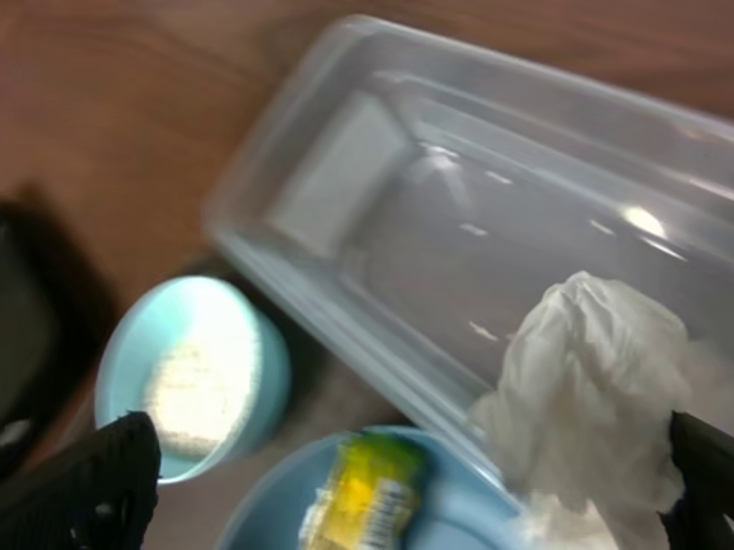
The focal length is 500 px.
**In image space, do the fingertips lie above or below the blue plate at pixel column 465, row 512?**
The fingertips appear above the blue plate at pixel column 465, row 512 in the photo.

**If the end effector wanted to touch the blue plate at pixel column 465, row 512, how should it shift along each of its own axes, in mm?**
Should be 35 mm to the right, 135 mm down and 99 mm forward.

